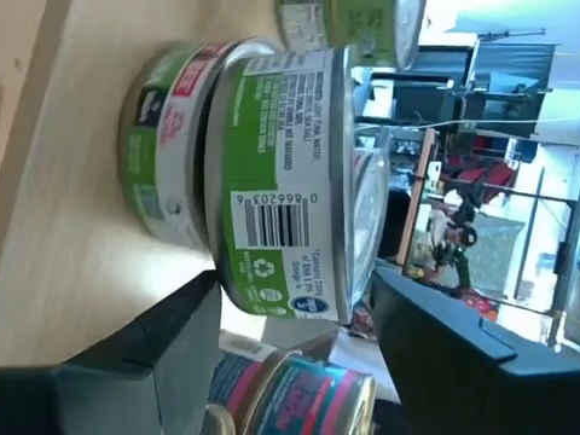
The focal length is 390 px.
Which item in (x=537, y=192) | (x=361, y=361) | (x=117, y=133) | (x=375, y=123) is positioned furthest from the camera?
(x=361, y=361)

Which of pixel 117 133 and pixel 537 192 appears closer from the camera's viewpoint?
pixel 117 133

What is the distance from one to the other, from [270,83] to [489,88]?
356.4cm

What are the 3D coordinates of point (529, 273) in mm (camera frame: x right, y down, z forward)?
(2302, 542, 3900)

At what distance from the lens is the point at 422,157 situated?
9.563 feet

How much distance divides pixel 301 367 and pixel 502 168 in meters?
4.084

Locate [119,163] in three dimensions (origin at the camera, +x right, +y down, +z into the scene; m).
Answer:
(-0.059, -0.019, 0.132)

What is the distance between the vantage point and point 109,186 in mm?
130

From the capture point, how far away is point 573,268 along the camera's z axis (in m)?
3.940

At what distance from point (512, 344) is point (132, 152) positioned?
117mm

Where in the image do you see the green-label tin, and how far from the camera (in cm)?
(288, 181), 10.4 cm

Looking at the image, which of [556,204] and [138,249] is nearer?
[138,249]

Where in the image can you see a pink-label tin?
(294,393)

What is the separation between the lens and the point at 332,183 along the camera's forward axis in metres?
0.102

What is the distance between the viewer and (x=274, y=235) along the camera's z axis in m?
0.108

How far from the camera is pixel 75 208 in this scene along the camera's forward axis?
12.0cm

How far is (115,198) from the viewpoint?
0.134 m

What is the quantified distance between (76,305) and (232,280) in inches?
2.19

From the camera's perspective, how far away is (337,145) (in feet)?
0.334
